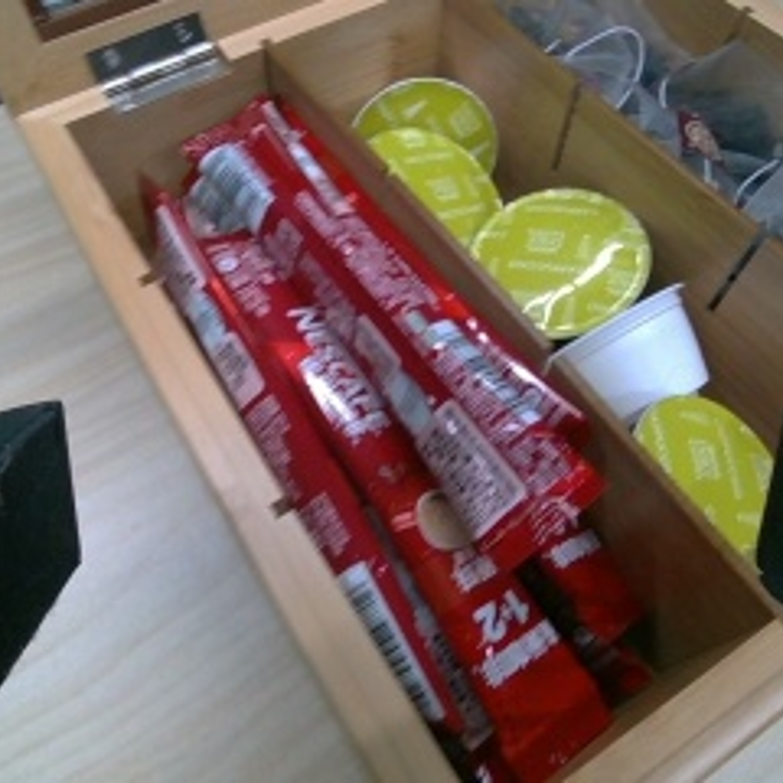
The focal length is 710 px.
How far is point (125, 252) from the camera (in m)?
0.179
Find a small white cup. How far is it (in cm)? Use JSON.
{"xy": [637, 357], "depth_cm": 18.6}
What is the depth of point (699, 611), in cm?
15.0
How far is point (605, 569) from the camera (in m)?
0.170
